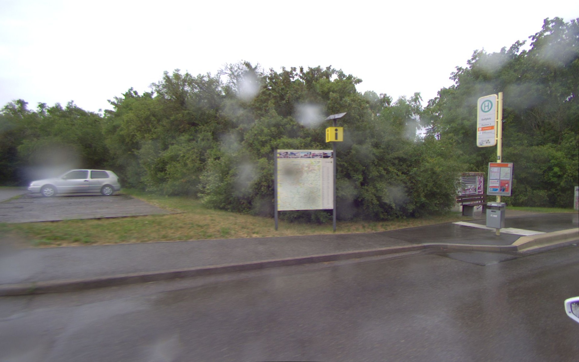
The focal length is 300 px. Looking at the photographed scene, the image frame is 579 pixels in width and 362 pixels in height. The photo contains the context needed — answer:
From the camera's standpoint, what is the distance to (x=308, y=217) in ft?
29.6

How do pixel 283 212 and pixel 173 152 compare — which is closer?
pixel 283 212

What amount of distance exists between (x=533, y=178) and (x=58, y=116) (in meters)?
33.5

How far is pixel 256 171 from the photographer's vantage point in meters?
8.81

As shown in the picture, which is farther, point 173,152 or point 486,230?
point 173,152

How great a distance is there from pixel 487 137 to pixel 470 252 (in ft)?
11.1

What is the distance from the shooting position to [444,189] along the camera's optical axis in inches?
389

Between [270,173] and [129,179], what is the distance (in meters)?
15.2

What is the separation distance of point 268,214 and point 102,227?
4468 millimetres

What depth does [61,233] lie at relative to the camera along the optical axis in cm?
559

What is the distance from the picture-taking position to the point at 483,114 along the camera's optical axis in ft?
27.1

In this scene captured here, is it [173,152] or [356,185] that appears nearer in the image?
[356,185]

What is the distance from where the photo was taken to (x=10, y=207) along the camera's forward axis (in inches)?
354

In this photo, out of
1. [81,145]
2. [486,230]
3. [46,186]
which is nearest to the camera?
[486,230]

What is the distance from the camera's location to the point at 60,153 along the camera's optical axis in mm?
21795

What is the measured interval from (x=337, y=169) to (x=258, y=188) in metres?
2.56

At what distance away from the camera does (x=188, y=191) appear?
12.7 m

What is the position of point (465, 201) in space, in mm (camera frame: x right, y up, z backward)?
(8386, -861, -14324)

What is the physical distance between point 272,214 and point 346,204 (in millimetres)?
2416

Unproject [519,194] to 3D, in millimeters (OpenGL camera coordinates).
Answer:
(14379, -692, -18738)

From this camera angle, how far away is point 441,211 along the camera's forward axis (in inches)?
404

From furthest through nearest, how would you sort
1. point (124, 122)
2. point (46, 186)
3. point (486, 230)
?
point (124, 122) → point (46, 186) → point (486, 230)

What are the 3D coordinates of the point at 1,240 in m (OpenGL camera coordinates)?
(-4.83, -0.92, -4.93)
